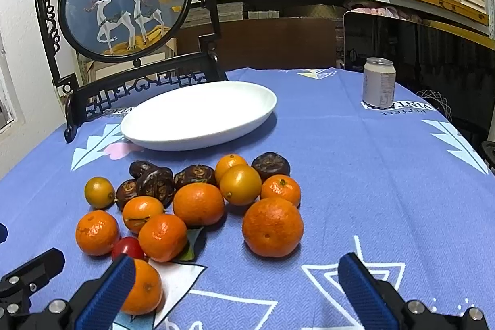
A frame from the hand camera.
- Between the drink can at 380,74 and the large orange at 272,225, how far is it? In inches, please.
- It's about 14.7 inches.
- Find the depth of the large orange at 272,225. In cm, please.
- Around 16.9 centimetres.
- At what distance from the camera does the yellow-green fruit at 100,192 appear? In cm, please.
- Maybe 24.5 centimetres.
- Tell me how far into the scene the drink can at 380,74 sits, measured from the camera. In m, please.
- 0.357 metres.
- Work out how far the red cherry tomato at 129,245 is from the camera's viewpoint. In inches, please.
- I'd estimate 7.2 inches.
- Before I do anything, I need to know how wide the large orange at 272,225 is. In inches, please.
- Somewhere near 1.8 inches.
